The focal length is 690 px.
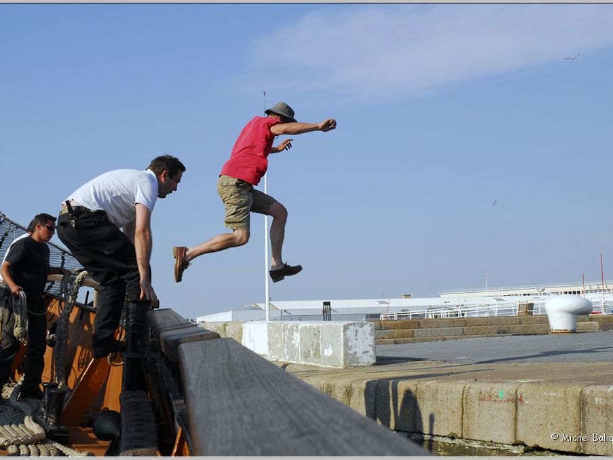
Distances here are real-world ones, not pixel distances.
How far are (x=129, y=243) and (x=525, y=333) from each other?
13.5 metres

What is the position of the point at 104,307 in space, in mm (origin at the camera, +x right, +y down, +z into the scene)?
(-1600, 614, 5457)

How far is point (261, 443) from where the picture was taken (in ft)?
3.02

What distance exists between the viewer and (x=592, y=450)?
3186 mm

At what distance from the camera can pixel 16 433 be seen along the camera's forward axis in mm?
5336

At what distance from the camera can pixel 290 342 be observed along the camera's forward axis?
7.60 metres

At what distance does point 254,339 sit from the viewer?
8.82m

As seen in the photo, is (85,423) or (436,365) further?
(85,423)

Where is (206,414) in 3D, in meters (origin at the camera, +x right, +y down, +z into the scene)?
(-0.16, 0.30, 1.13)

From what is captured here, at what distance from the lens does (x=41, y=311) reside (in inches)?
291

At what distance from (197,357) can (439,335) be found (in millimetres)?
15058

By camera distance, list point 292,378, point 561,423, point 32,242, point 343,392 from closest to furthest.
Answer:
point 292,378 → point 561,423 → point 343,392 → point 32,242

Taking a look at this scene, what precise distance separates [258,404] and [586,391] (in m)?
2.55

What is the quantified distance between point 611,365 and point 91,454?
13.1 ft

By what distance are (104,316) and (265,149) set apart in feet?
6.83

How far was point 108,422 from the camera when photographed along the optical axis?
4815 mm

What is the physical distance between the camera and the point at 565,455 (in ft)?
10.8

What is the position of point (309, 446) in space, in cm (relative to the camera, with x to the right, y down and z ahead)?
(0, 28, 89)

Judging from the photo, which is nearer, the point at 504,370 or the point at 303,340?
the point at 504,370

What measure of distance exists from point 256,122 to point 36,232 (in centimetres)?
272

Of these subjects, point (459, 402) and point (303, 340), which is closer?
point (459, 402)

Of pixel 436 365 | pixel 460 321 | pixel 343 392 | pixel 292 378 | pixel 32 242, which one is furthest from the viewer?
pixel 460 321

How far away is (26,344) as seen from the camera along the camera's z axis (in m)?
7.23
